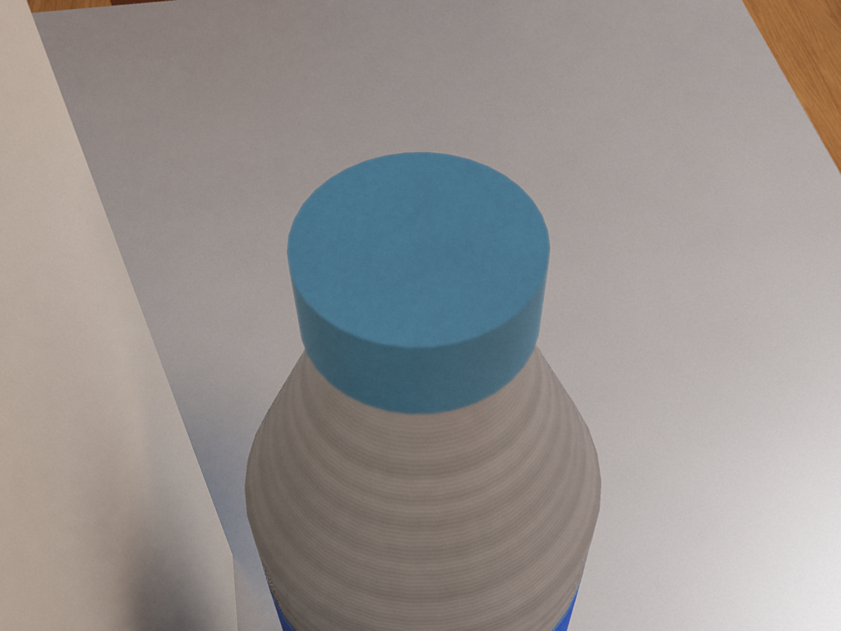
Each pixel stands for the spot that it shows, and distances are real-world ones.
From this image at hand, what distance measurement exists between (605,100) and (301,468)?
0.295 meters

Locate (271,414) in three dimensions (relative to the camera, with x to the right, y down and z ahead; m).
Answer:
(-0.022, 0.015, 0.148)

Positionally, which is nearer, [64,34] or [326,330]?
[326,330]

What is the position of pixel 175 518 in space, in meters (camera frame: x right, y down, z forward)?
(-0.048, 0.039, 0.194)

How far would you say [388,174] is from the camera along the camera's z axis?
4.75 inches

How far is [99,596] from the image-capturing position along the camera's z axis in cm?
12.8

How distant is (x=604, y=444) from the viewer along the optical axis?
11.69 inches

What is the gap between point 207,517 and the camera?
237 mm

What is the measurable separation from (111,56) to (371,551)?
0.339 metres

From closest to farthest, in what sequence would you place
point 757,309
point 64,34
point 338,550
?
point 338,550
point 757,309
point 64,34

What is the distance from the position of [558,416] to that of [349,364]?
0.128 ft

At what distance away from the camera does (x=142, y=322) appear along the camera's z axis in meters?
0.190

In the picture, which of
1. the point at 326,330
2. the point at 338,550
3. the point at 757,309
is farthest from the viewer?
the point at 757,309

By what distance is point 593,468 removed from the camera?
15.1 cm

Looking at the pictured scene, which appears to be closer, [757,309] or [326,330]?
[326,330]

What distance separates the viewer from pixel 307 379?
13.0 cm

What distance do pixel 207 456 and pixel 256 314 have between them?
0.054 m

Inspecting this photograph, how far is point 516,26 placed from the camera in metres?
0.424

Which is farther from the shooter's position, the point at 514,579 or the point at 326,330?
the point at 514,579

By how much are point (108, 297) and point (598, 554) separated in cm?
16.6

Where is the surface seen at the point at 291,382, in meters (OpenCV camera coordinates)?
(-0.018, 0.009, 0.138)

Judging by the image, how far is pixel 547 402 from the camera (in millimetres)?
134

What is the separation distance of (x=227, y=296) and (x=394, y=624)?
8.36 inches
